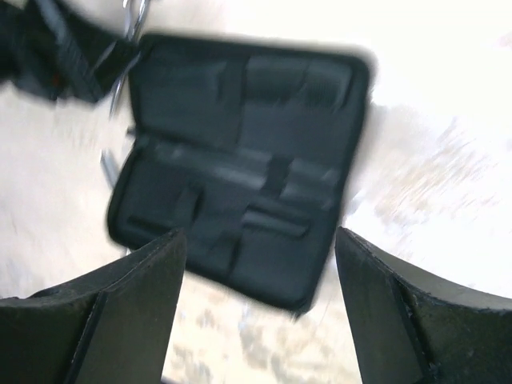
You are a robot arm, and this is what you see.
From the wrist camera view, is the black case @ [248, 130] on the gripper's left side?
yes

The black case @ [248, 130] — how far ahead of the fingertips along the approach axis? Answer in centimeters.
13.4 centimeters

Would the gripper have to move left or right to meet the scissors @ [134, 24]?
left

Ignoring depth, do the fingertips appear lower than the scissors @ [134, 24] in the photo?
yes

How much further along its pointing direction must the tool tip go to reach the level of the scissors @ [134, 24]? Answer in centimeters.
23.5 centimeters

